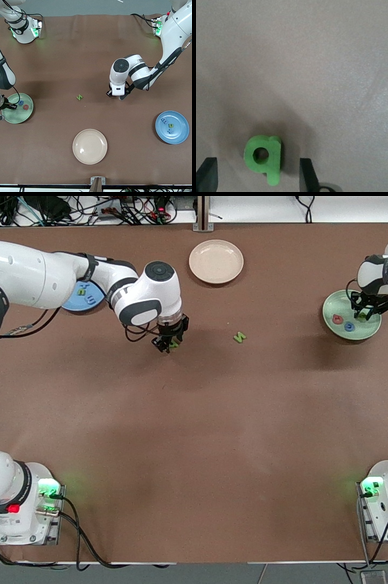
- How far is the small green lowercase foam letter at column 264, row 156 from where the picture was taken? Round it.
- 6 inches
- I'm wondering how far the small green lowercase foam letter at column 264, row 156 is from point column 336, row 20. Round it.
- 4 inches
- Are the camera and point column 274, row 24 separated by more than 2.4 inches? (yes/no)
- yes
- How far would I have to move to get from point column 274, row 24 to point column 348, row 101 in a straight line? Round it.
- 3 inches
- I'd like the distance from the camera to point column 346, row 134. Round it.
- 6 inches
- Checking: how far is point column 336, row 20 from my camera right now? Round it.
- 6 inches
- What's the z-distance of point column 331, row 78 from the camera? Round it.
- 6 inches
